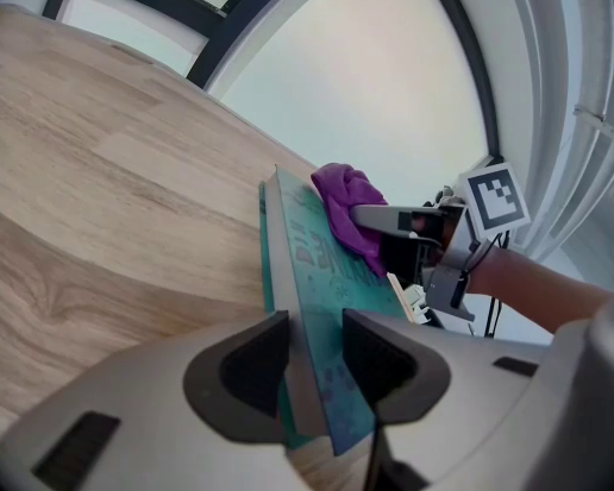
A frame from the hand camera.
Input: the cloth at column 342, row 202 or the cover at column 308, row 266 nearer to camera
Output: the cover
